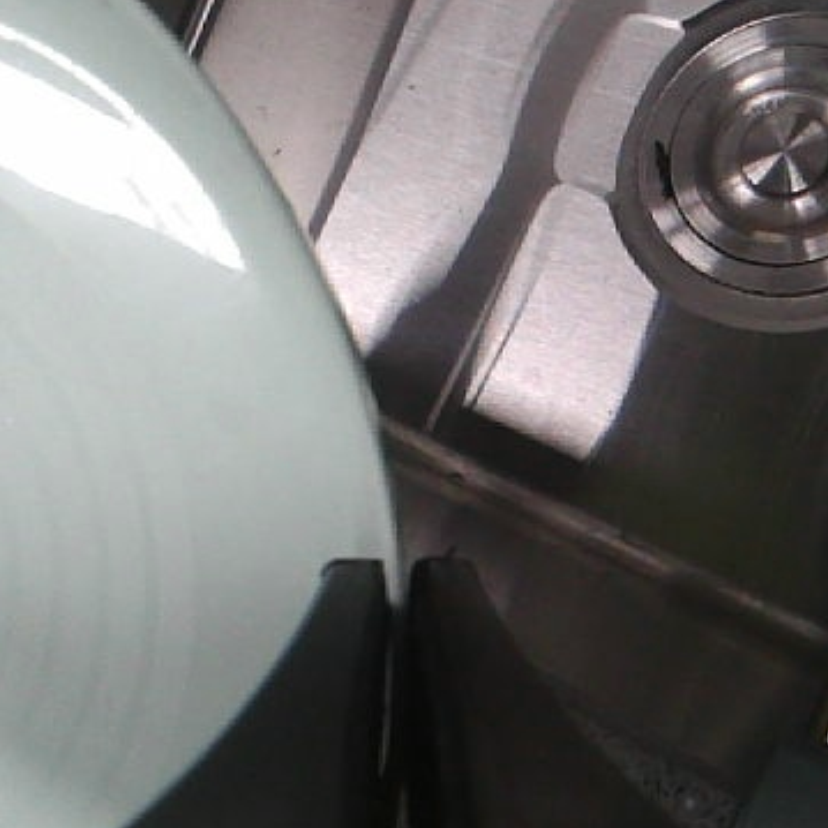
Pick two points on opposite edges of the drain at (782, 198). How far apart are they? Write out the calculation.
Actual span ≈ 12.7 cm
Edge pixels: (769, 324), (804, 10)
Span in the image = sqrt((804 - 769)^2 + (324 - 10)^2) = 316 px
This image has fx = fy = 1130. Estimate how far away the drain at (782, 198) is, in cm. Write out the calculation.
Depth = focal length * actual span / span in the image = 1130 * 12.7 / 316 = 45.4 cm
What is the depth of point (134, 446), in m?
0.14
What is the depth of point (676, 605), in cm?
44.0
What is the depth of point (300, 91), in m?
0.54
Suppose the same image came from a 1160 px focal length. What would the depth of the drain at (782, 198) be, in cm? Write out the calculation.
Depth = focal length * actual span / span in the image = 1160 * 12.7 / 316 = 46.6 cm
